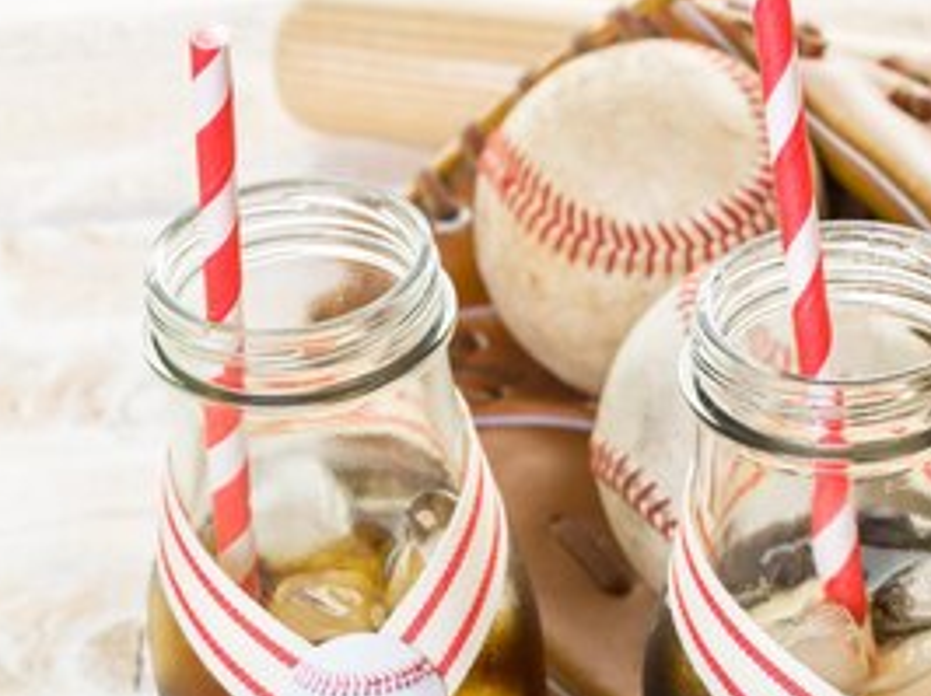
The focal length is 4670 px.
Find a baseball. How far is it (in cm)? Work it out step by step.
Pixel: (617, 194)
Opposite edges: (512, 330), (722, 54)
Size in pixels = sqrt((722 - 512)**2 + (330 - 54)**2) = 347 px
True size ~ 6.6 cm
Depth = focal length * true size / size in pixels = 4670 * 6.6 / 347 = 88.8 cm
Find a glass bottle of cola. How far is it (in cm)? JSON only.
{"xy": [876, 666], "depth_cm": 73.7}
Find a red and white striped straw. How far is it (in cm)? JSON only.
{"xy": [806, 271], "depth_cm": 70.8}
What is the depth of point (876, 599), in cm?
74.1
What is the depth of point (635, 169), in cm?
88.8
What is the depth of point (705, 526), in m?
0.743
